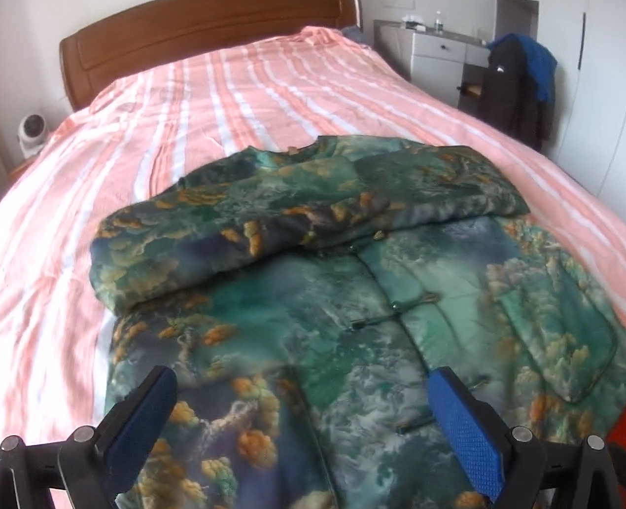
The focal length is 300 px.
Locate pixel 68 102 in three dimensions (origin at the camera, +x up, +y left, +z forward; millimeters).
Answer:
(1008, 1493, 1262)

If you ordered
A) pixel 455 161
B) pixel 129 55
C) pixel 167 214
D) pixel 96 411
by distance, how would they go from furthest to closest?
1. pixel 129 55
2. pixel 455 161
3. pixel 167 214
4. pixel 96 411

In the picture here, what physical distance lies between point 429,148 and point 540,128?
1.747 metres

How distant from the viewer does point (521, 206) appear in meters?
0.360

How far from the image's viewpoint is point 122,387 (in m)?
0.196

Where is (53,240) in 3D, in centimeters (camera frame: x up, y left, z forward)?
(3.9, 46.1, 39.8)

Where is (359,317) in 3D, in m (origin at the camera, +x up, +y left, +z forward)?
(-0.054, -0.040, 0.256)

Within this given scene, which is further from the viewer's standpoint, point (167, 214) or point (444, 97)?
point (444, 97)

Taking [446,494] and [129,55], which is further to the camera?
[129,55]

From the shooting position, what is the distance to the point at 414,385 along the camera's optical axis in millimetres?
209

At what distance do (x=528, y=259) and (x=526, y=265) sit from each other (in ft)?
0.045

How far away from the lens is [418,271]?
0.951 ft

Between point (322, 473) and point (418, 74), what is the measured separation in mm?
1959

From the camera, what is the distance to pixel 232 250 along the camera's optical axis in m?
0.288

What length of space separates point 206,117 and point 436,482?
0.963 metres

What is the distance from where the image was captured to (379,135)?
25.18 inches

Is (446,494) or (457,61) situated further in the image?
(457,61)

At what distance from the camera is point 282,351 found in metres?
0.234

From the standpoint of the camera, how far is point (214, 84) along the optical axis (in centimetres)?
115.0

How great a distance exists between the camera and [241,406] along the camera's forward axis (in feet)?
0.643

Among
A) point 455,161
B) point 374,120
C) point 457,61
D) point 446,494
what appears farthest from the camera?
point 457,61

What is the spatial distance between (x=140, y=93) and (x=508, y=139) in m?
1.476

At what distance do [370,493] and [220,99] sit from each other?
3.740 ft
